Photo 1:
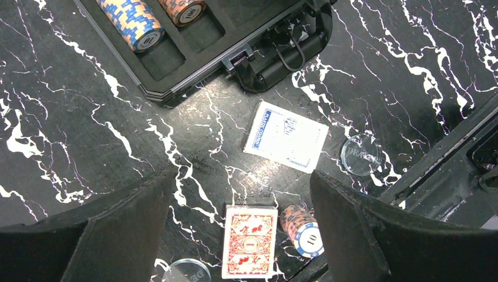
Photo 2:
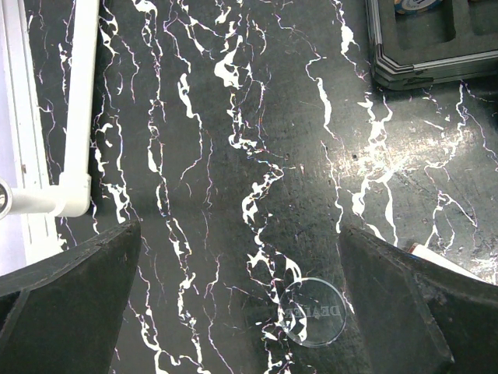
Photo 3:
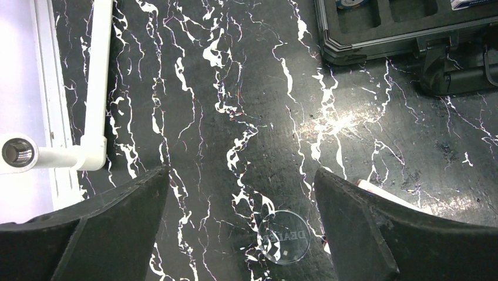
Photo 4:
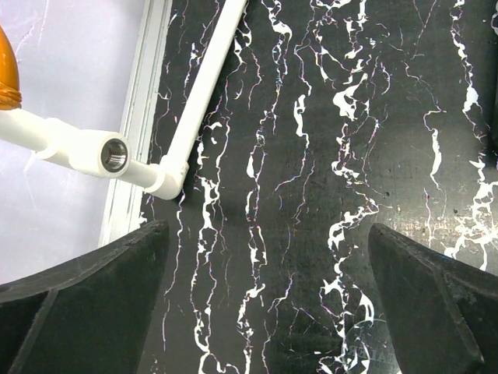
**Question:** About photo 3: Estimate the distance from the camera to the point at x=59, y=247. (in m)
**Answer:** 0.062

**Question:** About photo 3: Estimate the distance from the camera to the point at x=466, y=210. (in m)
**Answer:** 0.269

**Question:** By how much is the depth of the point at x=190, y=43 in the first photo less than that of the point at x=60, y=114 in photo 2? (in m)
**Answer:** 0.137

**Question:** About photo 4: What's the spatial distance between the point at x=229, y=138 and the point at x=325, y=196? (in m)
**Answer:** 0.142

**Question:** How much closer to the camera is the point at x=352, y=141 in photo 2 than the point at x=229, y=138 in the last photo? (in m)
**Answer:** 0.095

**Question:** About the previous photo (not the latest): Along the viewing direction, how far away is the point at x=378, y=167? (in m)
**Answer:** 0.294

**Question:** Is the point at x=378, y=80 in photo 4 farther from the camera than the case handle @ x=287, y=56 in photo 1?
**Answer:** yes

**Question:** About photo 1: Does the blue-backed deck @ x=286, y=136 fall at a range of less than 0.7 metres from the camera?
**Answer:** yes

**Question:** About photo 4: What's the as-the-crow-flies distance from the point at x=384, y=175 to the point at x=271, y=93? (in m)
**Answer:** 0.168

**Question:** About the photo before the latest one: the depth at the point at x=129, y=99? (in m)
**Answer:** 0.383

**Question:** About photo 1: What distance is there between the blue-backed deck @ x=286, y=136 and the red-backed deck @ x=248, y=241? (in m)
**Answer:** 0.140

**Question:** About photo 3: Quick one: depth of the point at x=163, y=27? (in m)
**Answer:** 0.382

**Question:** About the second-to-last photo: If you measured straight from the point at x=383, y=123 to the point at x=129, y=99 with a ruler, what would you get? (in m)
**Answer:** 0.352

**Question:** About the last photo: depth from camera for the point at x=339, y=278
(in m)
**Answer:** 0.328

